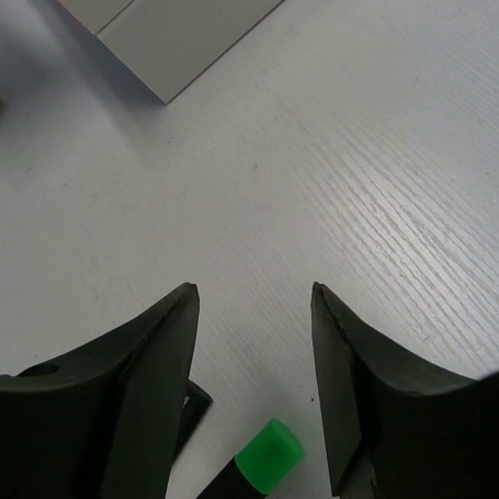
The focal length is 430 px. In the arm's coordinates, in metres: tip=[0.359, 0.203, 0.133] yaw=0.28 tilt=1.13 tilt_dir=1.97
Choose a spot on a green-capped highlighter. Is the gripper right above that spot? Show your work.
Green-capped highlighter: pixel (256, 471)
Spot straight below the gripper: (309, 317)
Error right in the picture ≈ -0.029 m
Error up in the picture ≈ -0.085 m
Picture right, in the arm's axes = (cos(yaw), sin(yaw)) = (cos(0.28), sin(0.28)) = (0.961, 0.276)
Picture up, in the arm's axes = (-sin(yaw), cos(yaw)) = (-0.276, 0.961)
Move = error right × picture right + error up × picture up = -0.029 × (0.961, 0.276) + (-0.085) × (-0.276, 0.961) = (-0.004, -0.090) m
Target = tip + move = (0.359, 0.203) + (-0.004, -0.090) = (0.355, 0.113) m
Distance to move = √((-0.004)² + (-0.090)²) = 0.090 m
Lined up (within 0.02 m)? 0.090 ≥ 0.02, so no
